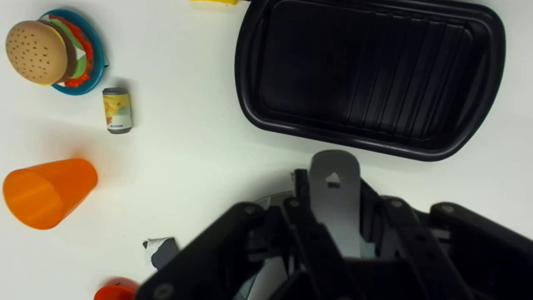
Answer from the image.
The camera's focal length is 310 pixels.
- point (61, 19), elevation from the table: 27 mm
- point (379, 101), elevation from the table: 0 mm
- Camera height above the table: 365 mm
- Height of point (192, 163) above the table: 0 mm
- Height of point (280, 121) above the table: 28 mm
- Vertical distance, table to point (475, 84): 17 mm
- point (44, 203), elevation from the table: 56 mm
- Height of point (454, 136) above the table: 24 mm
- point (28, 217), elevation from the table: 77 mm
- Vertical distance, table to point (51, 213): 65 mm
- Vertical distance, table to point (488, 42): 27 mm
